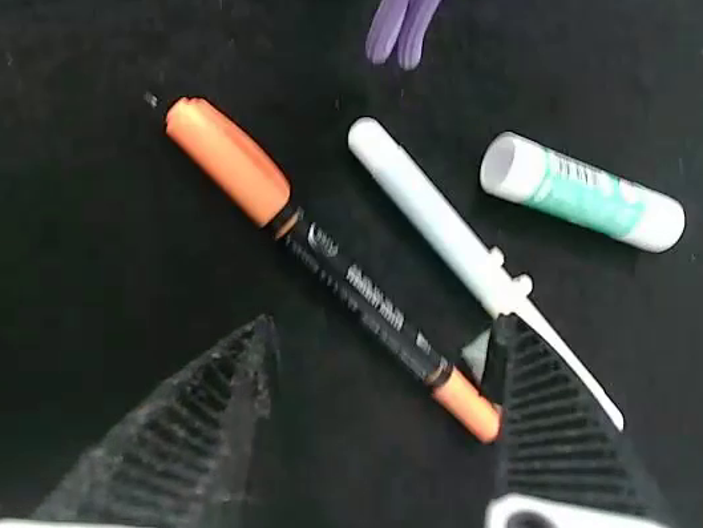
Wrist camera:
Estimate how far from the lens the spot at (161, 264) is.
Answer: 17.3cm.
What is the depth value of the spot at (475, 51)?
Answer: 23.6cm.
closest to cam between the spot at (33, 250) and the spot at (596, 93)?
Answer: The spot at (33, 250).
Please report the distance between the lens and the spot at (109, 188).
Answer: 17.1cm.
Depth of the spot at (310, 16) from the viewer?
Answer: 20.8cm.
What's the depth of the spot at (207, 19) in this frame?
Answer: 19.2cm.
